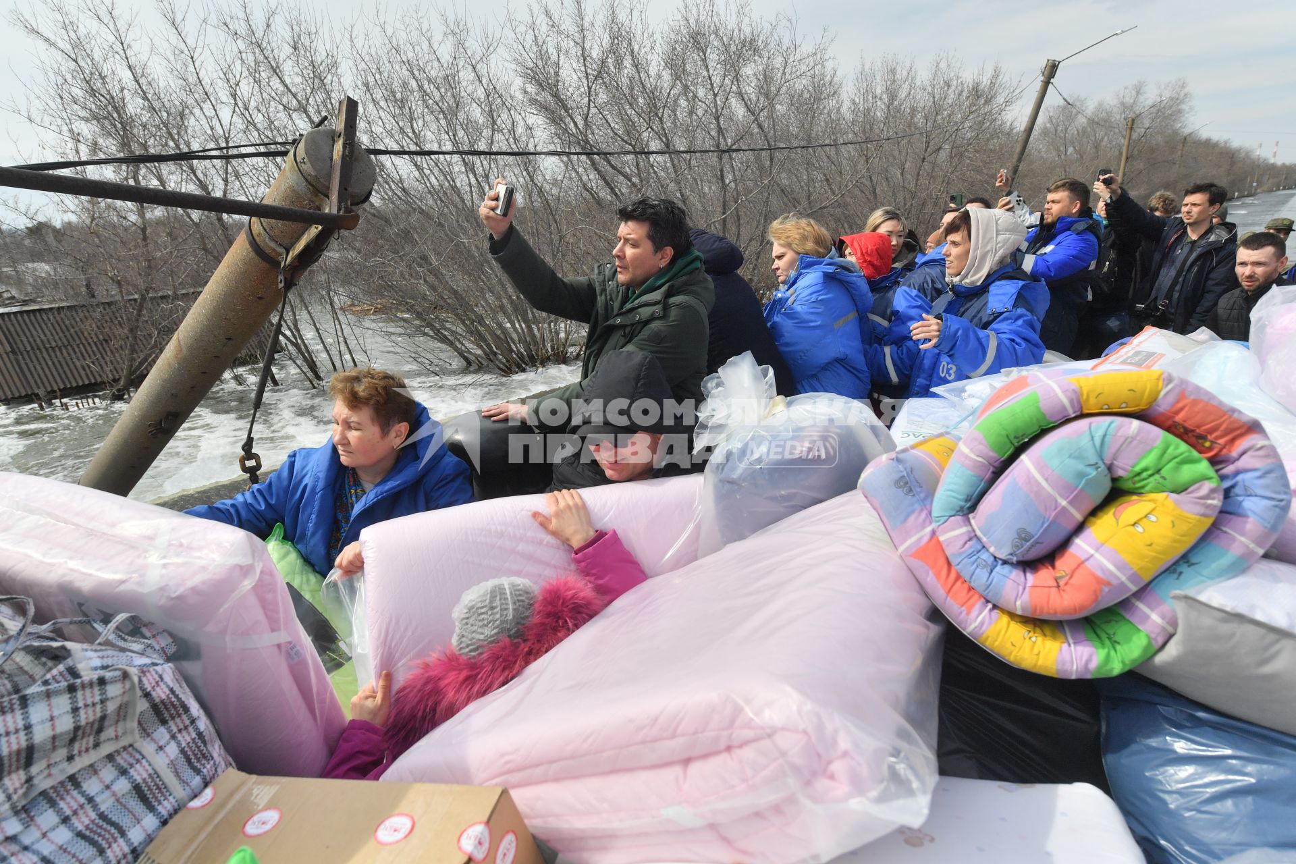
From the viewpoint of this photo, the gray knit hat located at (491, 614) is 1.70 m away.
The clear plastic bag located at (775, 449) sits 1.95 m from the camera.
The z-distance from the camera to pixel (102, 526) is 1.38 m.
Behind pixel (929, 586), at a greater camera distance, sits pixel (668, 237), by 1.06 m.
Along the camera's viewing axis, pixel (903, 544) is 1.48 m out.
